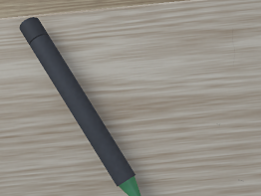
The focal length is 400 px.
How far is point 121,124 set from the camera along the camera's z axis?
10.63 inches

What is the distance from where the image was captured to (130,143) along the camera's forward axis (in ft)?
0.878

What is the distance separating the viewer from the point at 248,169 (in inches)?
10.21

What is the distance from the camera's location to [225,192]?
258 millimetres

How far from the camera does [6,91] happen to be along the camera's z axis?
279mm

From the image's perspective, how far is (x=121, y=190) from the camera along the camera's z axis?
0.263 meters
